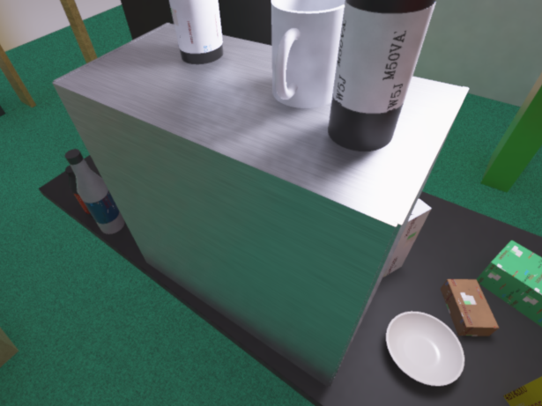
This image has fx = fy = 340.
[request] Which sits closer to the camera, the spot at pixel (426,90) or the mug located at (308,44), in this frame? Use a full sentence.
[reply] Of the two, the spot at pixel (426,90) and the mug located at (308,44), the one nearest the camera is the mug located at (308,44).
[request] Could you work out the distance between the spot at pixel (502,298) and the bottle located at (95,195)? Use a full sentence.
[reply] The straight-line distance between the spot at pixel (502,298) and the bottle located at (95,195) is 842 mm.
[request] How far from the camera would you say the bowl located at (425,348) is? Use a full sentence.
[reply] The distance from the camera to the bowl located at (425,348) comes out to 622 mm.
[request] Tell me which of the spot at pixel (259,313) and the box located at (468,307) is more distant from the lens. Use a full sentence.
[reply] Seen from the camera, of the spot at pixel (259,313) and the box located at (468,307) the further one is the box located at (468,307).
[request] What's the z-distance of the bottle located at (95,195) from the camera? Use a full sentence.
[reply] The camera is separated from the bottle located at (95,195) by 697 mm.
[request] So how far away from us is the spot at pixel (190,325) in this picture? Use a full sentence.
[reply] The image puts the spot at pixel (190,325) at a depth of 1533 mm.
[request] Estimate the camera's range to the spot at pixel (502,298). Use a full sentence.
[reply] Relative to the camera, the spot at pixel (502,298) sits at a depth of 684 mm.
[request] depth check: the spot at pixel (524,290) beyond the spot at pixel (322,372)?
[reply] Yes.
